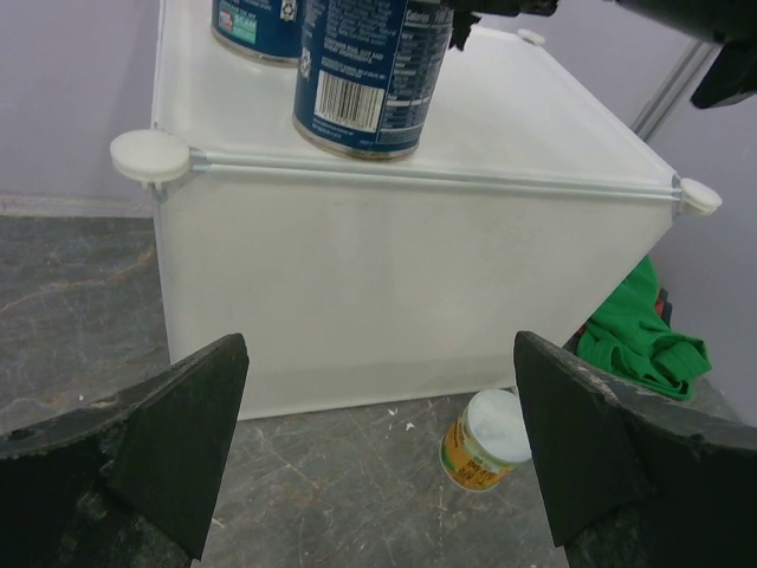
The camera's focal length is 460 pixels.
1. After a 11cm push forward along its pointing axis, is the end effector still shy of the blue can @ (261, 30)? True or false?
true
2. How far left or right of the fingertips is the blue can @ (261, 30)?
8.3cm left
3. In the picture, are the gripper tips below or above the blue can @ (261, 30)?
below
